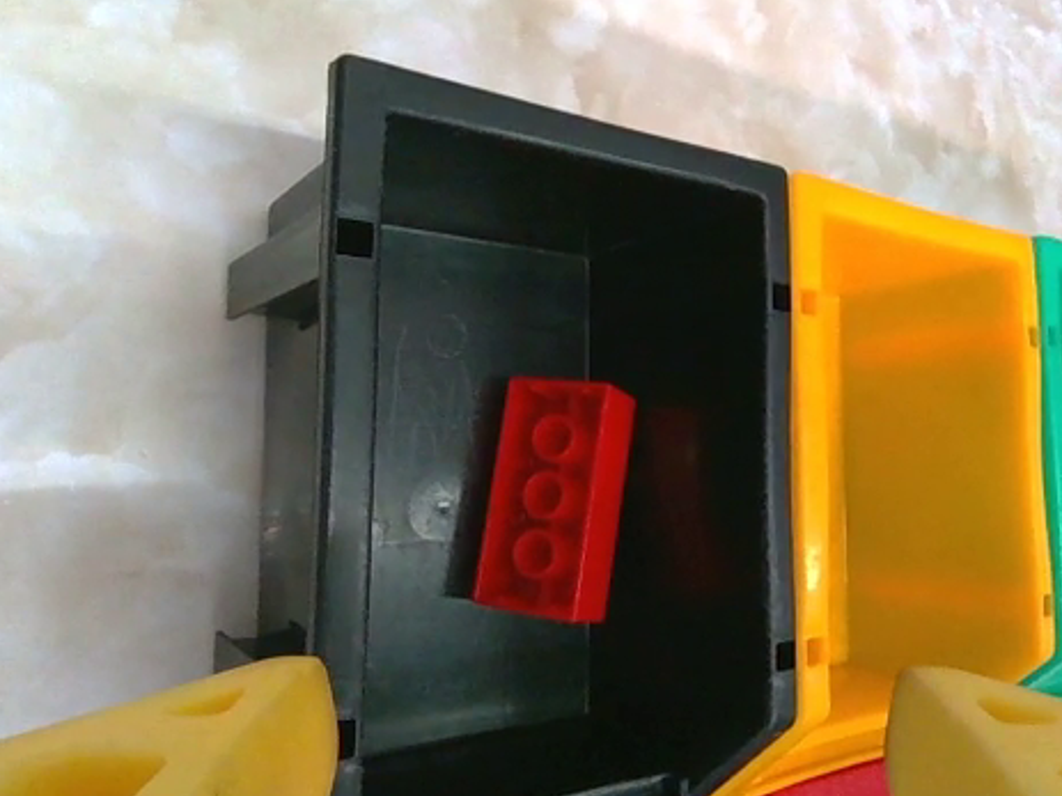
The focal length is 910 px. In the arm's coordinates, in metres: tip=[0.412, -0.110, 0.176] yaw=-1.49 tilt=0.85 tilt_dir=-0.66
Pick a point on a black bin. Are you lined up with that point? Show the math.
Black bin: at (345, 281)
Going straight down, the gripper lands at: (328, 623)
Offset right in the picture ≈ 0.000 m
Offset up in the picture ≈ 0.061 m
Picture right, in the arm's axes = (cos(yaw), sin(yaw)) = (cos(-1.49), sin(-1.49)) = (0.081, -0.997)
Picture up, in the arm's axes = (-sin(yaw), cos(yaw)) = (0.997, 0.081)
Move = offset right × picture right + offset up × picture up = 0.000 × (0.081, -0.997) + 0.061 × (0.997, 0.081) = (0.061, 0.005) m
Goal = tip + move = (0.412, -0.110) + (0.061, 0.005) = (0.473, -0.105) m
Distance to move = √(0.061² + 0.005²) = 0.061 m
Lined up (within 0.02 m)? 0.061 ≥ 0.02, so no
